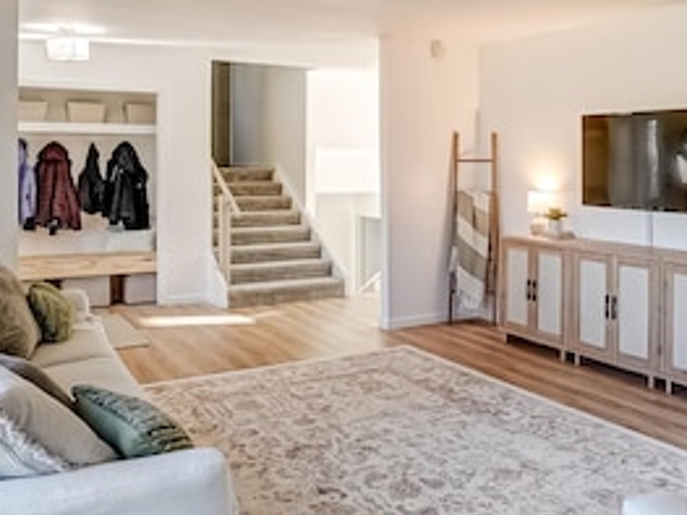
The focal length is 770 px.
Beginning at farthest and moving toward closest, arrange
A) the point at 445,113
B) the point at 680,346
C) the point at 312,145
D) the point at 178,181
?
the point at 312,145, the point at 178,181, the point at 445,113, the point at 680,346

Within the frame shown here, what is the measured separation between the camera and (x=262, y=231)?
841cm

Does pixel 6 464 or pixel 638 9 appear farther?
pixel 638 9

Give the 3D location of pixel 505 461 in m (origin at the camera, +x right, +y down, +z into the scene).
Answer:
(0.75, 0.91, 3.58)

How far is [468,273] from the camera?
6.57m

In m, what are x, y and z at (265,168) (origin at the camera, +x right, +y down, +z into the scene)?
(-0.91, -1.12, 9.62)

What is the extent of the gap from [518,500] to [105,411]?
1721 mm

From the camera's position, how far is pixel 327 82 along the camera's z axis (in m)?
9.24

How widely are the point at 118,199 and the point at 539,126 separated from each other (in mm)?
4446

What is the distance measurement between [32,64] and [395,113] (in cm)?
337

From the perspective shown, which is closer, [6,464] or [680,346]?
[6,464]

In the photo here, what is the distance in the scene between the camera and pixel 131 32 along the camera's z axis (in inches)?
252

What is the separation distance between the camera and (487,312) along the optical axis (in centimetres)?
664

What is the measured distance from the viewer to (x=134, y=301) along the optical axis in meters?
7.86

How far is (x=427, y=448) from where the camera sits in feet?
12.4

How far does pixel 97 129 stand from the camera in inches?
317

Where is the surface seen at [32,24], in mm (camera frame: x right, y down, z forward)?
(-2308, -1779, 6043)

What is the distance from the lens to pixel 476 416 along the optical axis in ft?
13.7

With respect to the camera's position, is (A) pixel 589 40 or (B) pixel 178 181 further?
(B) pixel 178 181

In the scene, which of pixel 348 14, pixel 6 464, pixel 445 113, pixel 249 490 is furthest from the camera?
pixel 445 113

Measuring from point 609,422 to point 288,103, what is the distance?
6.52 meters

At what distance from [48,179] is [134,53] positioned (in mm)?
1585

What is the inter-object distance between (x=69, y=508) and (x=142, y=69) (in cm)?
612
